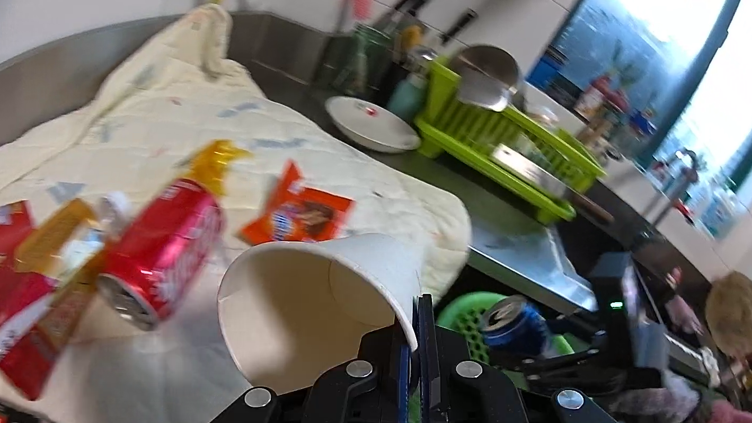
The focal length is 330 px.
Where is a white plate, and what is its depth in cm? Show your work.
Location: (375, 128)
Edges: (325, 106), (418, 147)
Apparent size = √((418 − 325)² + (147 − 106)²) = 102 px
True size ≈ 18.6 cm
Depth = focal length × true size ÷ apparent size = 330 × 18.6 ÷ 102 = 60.2 cm
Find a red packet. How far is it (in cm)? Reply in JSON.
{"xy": [304, 214], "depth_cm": 31.7}
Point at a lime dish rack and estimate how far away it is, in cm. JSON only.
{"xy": [463, 131], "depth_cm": 60.8}
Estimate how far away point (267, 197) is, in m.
0.33
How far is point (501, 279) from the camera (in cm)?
49.9
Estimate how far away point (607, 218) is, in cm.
60.1
